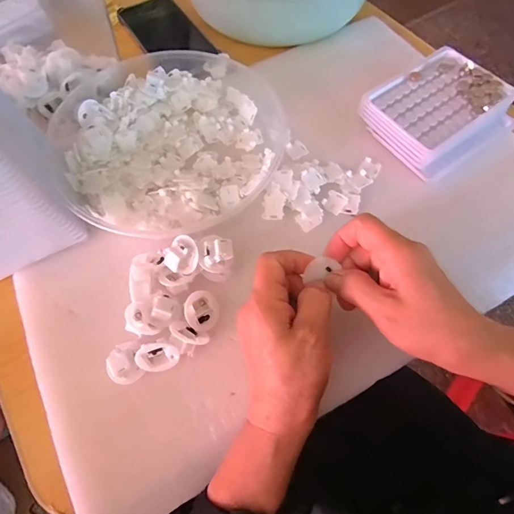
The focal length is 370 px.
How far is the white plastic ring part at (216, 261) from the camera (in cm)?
31.8
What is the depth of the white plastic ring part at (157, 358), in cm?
29.0
